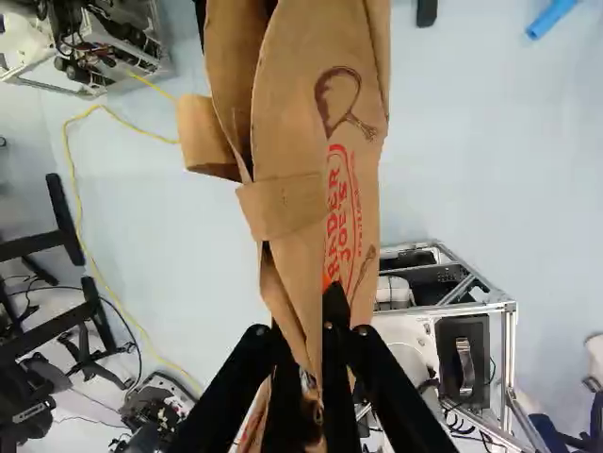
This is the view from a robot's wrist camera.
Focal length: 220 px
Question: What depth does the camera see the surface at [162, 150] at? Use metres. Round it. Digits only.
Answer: 1.21

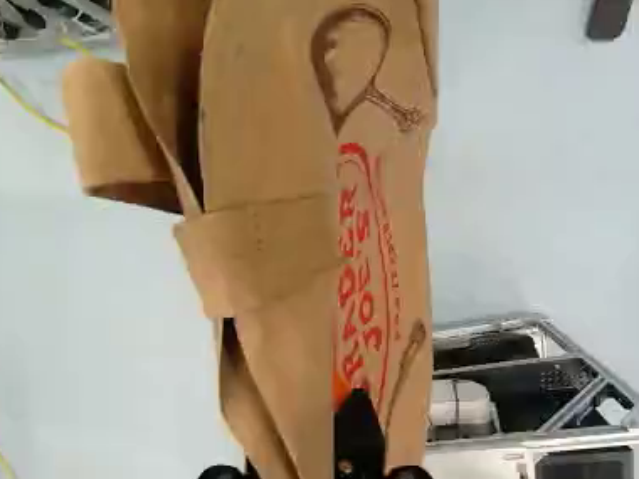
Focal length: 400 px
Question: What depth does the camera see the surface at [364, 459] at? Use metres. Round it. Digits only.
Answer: 0.13

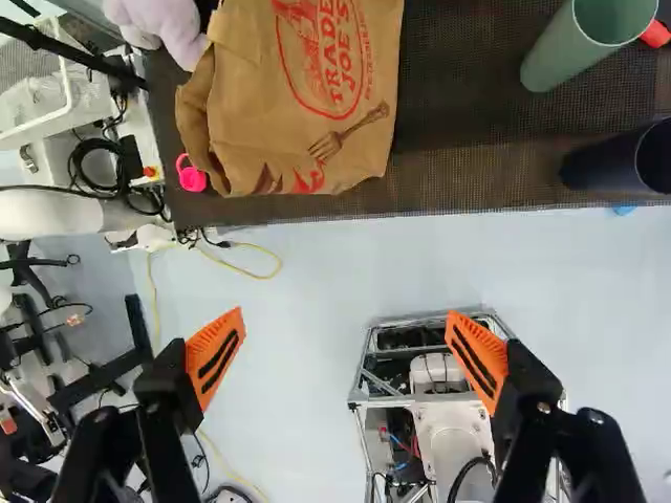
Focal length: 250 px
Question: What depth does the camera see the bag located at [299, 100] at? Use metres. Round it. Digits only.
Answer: 0.30

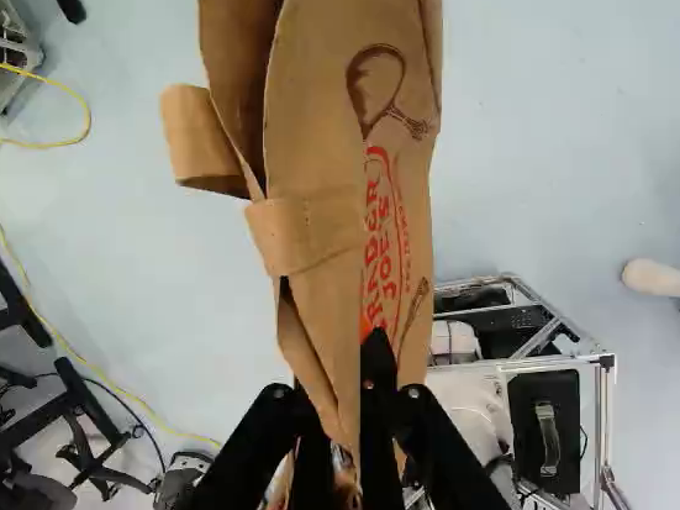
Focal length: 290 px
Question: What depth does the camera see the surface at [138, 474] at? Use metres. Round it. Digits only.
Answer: 1.71

